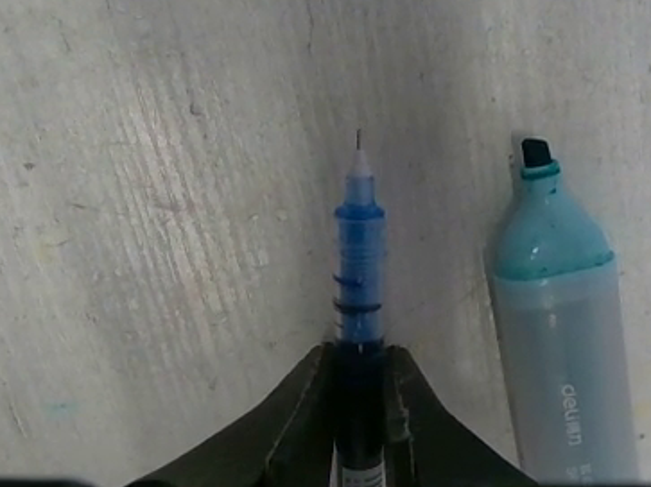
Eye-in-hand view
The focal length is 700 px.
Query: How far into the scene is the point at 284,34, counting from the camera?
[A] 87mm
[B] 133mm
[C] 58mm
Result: [B]
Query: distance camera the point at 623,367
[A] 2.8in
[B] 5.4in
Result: [B]
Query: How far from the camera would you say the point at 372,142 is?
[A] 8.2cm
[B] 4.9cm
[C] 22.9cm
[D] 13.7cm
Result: [D]
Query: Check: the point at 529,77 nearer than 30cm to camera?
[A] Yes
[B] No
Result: [A]
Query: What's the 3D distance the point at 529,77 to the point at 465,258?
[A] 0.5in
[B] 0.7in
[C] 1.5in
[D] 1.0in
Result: [C]
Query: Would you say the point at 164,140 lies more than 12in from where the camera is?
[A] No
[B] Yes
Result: [A]
